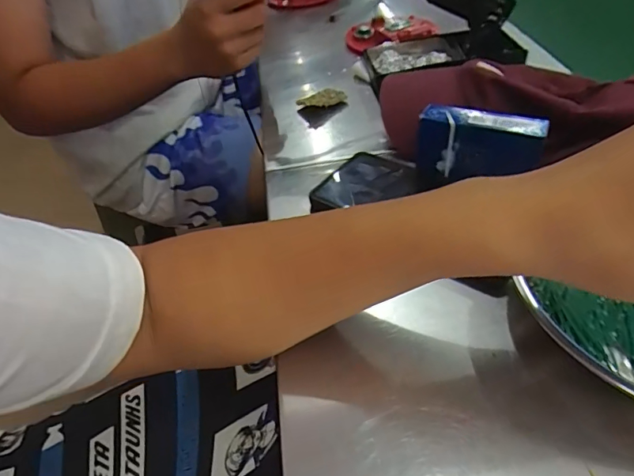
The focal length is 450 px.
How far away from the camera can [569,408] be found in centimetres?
28.7

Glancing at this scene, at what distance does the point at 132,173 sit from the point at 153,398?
0.493 m

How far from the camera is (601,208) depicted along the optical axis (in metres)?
0.163

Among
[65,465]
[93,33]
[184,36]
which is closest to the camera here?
[65,465]

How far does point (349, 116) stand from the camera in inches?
19.67

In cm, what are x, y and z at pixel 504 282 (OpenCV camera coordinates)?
(12.2, 2.9, 29.2)

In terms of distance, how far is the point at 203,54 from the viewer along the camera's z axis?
528mm

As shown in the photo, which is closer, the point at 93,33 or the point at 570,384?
the point at 570,384

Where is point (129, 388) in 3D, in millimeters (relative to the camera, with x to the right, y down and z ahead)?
(-166, 133, 397)

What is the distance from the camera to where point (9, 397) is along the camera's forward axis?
221 mm

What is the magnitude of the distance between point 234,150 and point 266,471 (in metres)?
0.526

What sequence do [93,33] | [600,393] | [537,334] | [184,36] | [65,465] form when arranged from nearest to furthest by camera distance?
[600,393], [537,334], [65,465], [184,36], [93,33]

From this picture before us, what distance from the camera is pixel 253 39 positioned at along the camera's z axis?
0.512 m

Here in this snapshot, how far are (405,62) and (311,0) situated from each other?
13.04 inches

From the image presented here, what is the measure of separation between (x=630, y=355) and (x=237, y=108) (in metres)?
0.881

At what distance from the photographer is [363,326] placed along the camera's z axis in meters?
0.324

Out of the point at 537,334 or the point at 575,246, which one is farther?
the point at 537,334

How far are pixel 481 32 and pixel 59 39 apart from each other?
0.620 meters

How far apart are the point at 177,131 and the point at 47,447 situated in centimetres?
52.3

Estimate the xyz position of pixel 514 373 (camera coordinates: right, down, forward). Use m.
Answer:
(0.138, 0.095, 0.314)

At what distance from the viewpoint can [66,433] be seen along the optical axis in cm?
37.7

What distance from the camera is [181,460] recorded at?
351 mm

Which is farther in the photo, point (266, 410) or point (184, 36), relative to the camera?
point (184, 36)
